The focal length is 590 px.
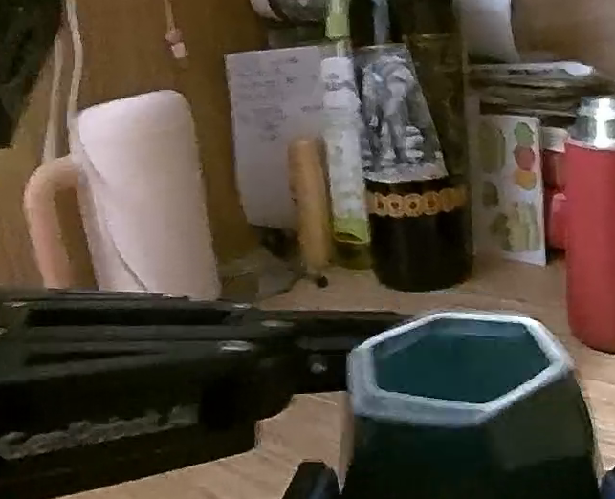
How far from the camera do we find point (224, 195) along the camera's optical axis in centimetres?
50.5

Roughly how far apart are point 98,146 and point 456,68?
22.4 cm

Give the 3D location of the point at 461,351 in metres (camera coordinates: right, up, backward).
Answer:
(0.036, -0.024, -0.132)

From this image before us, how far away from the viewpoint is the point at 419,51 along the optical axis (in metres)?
0.340

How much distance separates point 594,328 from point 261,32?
379mm

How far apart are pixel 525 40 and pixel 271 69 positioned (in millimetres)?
221

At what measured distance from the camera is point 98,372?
8.0 cm

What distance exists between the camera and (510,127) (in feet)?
1.262

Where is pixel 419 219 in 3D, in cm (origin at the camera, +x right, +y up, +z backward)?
(7.1, 1.9, -37.0)

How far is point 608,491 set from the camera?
0.309 feet

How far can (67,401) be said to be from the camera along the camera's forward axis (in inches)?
2.94

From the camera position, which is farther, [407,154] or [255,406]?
[407,154]

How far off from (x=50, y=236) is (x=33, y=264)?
67 mm

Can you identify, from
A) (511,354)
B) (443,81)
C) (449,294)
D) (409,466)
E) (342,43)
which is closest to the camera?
(409,466)

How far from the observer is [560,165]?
14.80 inches

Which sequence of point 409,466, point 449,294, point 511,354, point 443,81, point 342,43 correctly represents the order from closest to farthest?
point 409,466, point 511,354, point 443,81, point 449,294, point 342,43

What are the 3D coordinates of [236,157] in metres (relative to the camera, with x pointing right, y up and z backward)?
(-0.063, 0.079, -0.504)

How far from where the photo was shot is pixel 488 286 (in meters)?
0.377

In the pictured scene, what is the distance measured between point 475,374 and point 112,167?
27.6cm

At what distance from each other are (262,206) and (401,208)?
16.6 cm

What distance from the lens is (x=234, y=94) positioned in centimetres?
48.4

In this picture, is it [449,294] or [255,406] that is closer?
[255,406]
